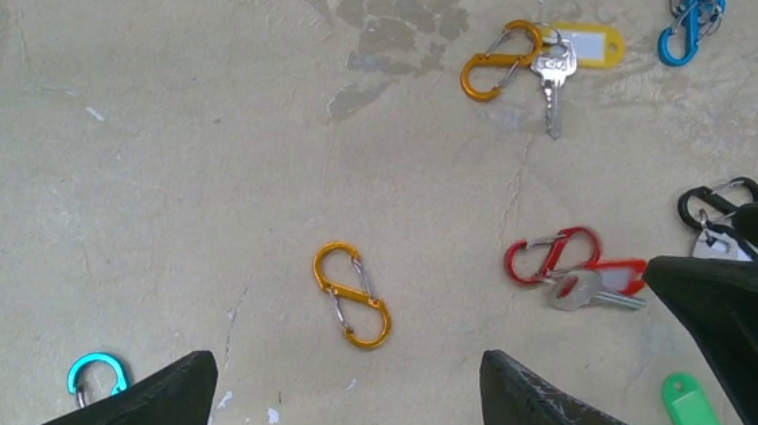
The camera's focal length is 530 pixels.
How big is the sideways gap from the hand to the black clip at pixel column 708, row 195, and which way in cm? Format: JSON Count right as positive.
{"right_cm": 18.5}
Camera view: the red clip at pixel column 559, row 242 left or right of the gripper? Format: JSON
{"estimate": "right"}
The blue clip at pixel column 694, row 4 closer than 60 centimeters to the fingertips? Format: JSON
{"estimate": true}
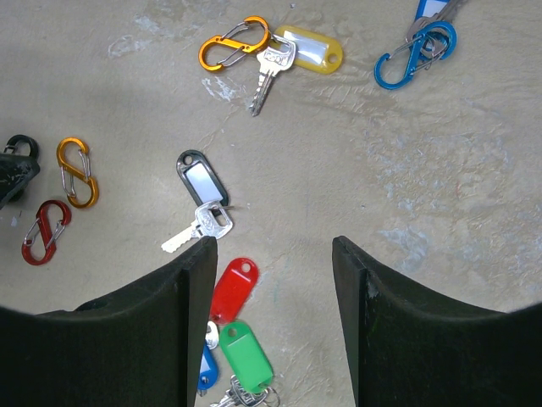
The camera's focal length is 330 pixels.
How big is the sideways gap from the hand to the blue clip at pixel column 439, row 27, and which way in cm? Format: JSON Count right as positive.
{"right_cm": 9.9}
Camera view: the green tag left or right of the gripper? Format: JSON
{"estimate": "left"}
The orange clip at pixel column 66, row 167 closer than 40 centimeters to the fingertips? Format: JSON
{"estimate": true}
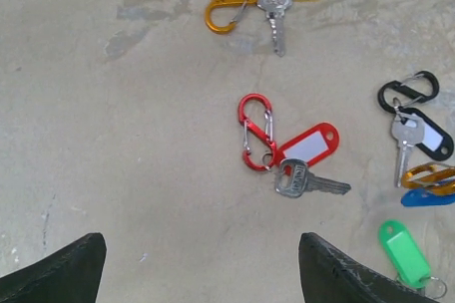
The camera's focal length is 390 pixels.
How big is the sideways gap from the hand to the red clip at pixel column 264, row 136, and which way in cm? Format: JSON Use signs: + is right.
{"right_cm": 3.6}
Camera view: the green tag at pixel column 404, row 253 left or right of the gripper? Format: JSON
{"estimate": "right"}
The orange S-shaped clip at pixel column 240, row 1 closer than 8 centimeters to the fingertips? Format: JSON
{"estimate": false}
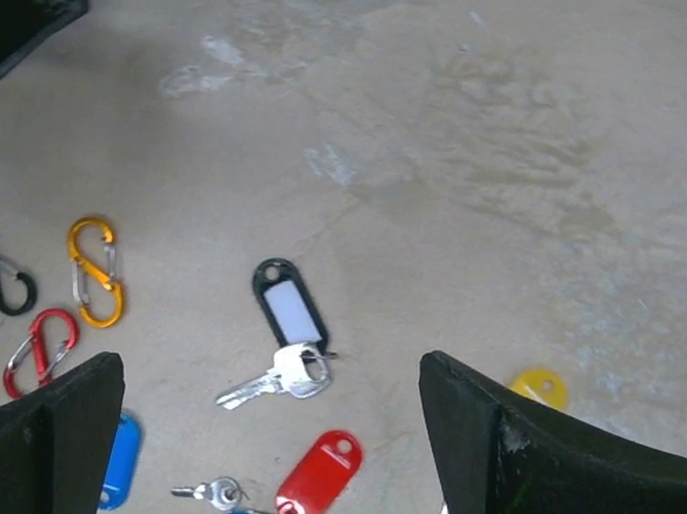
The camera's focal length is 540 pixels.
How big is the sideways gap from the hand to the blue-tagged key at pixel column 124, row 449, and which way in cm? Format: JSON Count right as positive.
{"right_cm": -6.8}
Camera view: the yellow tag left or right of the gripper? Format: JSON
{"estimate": "right"}
